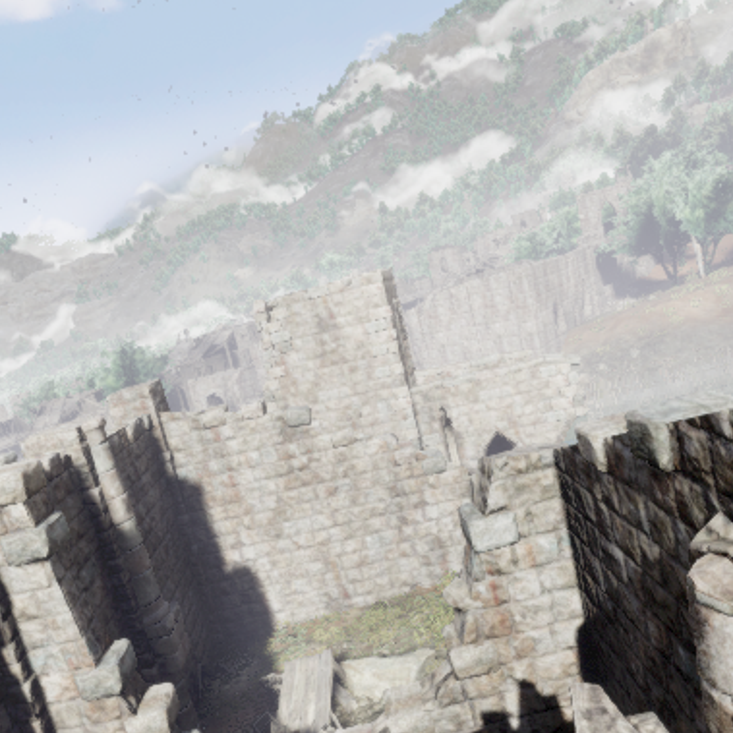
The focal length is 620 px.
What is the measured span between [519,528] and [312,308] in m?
14.8

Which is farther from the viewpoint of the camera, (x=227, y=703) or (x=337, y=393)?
(x=337, y=393)

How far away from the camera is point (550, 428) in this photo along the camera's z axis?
924 inches

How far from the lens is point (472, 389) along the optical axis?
23551 mm

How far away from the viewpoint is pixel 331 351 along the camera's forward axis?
22.7 m

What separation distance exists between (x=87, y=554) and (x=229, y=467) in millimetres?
6188

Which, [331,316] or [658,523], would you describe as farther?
[331,316]

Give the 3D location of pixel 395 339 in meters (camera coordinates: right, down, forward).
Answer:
(0.95, -0.85, 22.38)

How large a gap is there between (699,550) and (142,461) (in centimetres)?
1456

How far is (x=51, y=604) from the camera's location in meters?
8.84

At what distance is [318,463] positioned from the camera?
715 inches

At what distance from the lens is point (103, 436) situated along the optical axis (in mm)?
13222

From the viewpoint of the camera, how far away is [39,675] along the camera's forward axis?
29.3 feet

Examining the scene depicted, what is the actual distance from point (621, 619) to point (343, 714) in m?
8.81

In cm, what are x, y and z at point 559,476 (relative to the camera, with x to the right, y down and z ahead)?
(268, 160, 886)

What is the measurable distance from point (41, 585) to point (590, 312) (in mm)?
57061

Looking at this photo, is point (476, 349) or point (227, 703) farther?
point (476, 349)

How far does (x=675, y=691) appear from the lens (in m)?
6.48

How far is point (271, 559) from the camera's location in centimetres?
1839

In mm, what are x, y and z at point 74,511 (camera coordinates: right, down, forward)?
(-6065, 3034, 12129)

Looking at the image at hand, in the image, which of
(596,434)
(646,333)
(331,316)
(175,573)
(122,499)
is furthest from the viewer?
(646,333)

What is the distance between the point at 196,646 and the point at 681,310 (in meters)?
44.9

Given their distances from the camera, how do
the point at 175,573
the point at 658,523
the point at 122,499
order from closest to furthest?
1. the point at 658,523
2. the point at 122,499
3. the point at 175,573
